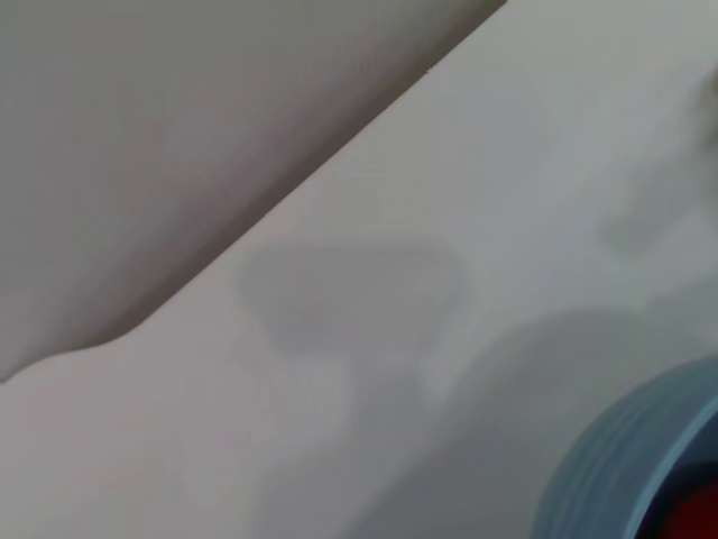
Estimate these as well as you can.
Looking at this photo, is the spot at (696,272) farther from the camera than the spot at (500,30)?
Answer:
Nope.
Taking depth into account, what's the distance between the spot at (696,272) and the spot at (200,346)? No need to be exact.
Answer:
Around 9in.
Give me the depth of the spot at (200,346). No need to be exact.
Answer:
Around 13in.
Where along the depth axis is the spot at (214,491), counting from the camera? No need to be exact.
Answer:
Around 12in.
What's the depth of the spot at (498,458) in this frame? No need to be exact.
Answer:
Around 11in.
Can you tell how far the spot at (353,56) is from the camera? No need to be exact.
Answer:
Around 13in.
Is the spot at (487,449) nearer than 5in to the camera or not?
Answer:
Nope.
